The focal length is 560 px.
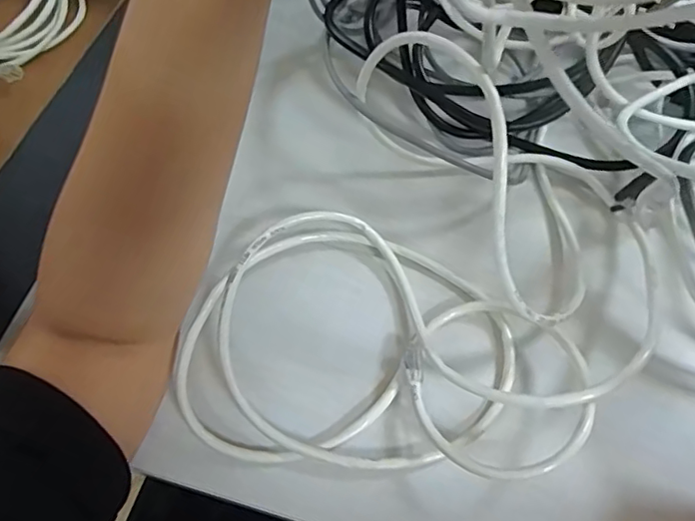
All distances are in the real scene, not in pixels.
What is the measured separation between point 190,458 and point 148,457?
22 millimetres

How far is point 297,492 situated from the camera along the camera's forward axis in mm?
286

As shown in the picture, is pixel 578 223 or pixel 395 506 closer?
pixel 395 506

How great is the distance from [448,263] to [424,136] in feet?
0.342

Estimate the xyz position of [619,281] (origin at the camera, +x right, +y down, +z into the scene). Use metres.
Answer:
(0.157, 0.012, 0.341)

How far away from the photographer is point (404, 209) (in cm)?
37.1

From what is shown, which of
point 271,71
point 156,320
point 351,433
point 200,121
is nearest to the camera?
point 200,121

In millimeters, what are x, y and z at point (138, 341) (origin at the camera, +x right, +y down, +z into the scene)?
(-100, 39, 265)

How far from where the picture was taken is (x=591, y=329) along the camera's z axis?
12.89 inches

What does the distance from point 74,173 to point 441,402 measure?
0.212 m

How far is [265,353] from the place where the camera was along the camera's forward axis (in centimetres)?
31.1

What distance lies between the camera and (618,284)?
0.340m

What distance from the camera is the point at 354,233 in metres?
0.343

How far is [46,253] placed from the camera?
0.243 meters

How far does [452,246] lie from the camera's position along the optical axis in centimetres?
35.5

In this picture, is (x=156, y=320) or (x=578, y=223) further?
(x=578, y=223)

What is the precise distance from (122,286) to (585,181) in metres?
0.284

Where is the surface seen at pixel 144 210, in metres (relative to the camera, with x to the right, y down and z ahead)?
(-0.081, -0.020, 0.217)

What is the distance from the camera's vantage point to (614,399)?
1.014 ft

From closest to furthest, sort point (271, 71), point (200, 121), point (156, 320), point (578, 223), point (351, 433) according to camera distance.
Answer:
point (200, 121)
point (156, 320)
point (351, 433)
point (578, 223)
point (271, 71)

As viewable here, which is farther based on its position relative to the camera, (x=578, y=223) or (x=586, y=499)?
(x=578, y=223)

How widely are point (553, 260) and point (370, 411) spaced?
0.145 meters

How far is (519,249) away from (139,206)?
23.5cm
